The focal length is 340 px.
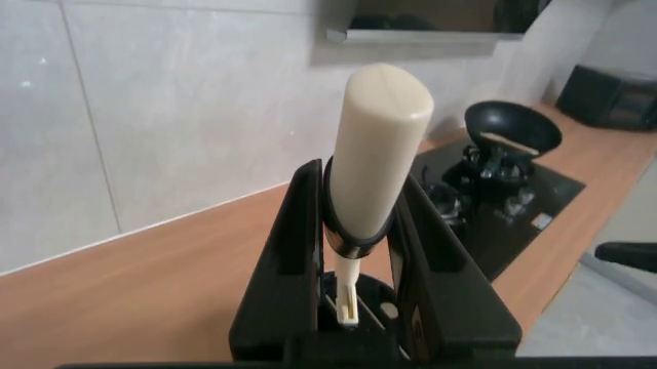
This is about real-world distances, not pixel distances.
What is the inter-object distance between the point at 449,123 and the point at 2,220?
1274 mm

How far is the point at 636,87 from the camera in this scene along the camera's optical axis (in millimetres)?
1460

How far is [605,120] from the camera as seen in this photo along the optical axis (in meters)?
1.547

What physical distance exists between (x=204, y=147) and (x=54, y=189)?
25.7 centimetres

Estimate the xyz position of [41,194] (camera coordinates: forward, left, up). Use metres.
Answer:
(0.527, 0.458, -0.008)

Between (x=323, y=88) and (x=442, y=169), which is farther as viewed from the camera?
(x=442, y=169)

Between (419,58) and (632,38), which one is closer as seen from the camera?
(419,58)

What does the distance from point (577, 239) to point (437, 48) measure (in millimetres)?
655

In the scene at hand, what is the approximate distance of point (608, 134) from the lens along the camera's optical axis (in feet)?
5.125

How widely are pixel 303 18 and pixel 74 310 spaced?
0.653 m

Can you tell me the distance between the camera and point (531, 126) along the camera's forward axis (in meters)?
1.114

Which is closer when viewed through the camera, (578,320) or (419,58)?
(419,58)

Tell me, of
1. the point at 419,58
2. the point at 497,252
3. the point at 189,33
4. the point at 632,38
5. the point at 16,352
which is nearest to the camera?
the point at 16,352

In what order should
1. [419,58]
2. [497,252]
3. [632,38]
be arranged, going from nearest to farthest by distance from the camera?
[497,252] < [419,58] < [632,38]

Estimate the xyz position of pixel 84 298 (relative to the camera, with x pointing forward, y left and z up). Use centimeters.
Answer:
(50.5, 37.3, -16.8)

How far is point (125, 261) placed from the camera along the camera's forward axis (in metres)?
0.578

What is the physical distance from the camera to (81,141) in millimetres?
527

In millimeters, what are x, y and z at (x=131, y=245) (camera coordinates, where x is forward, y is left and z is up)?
(612, 362, -104)

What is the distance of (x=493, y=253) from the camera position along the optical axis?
2.508ft

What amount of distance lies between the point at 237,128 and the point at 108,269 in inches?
13.98

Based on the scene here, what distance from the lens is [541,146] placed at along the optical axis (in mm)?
1052

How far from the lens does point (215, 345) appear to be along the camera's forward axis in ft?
1.567

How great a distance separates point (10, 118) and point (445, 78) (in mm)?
1097
